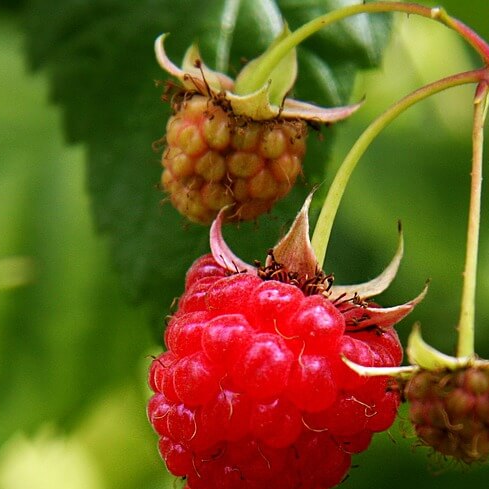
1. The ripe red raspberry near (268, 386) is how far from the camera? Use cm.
16.5 centimetres
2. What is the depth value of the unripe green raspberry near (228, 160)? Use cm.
17.0 centimetres
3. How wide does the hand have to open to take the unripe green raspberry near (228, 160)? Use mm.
12 millimetres
